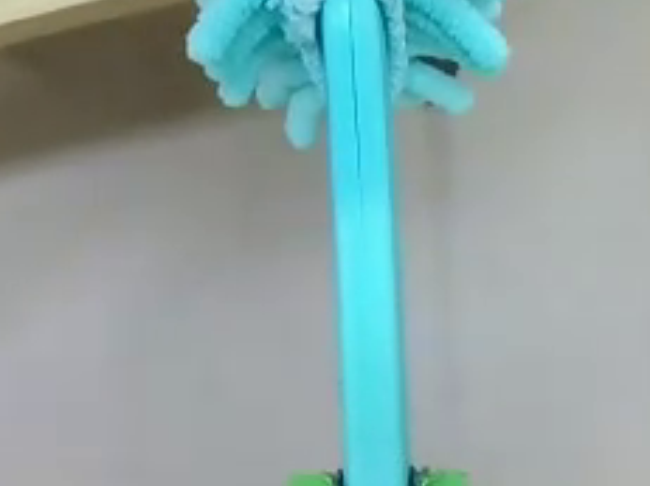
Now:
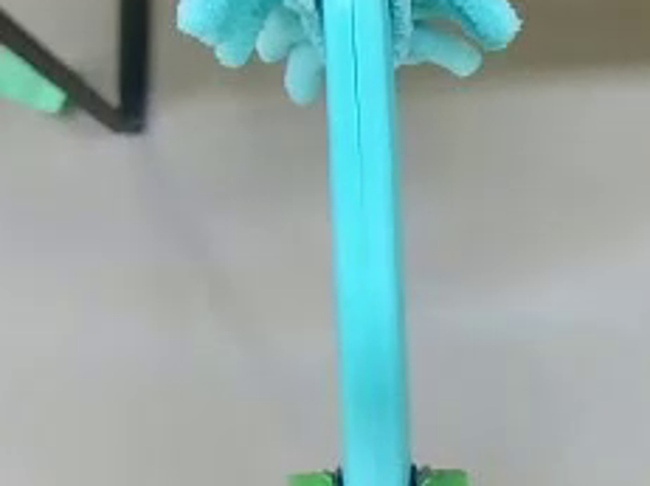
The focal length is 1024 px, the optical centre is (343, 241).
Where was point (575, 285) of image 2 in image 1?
out of view
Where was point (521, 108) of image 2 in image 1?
out of view
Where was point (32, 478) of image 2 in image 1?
out of view
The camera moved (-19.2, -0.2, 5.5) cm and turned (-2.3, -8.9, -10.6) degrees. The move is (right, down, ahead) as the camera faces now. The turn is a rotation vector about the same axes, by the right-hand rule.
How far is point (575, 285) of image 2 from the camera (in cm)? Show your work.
Same point in image 1: out of view, so can't triangulate
Depth: about 37.8 cm
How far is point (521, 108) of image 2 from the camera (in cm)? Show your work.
Same point in image 1: out of view, so can't triangulate
Depth: about 39.1 cm
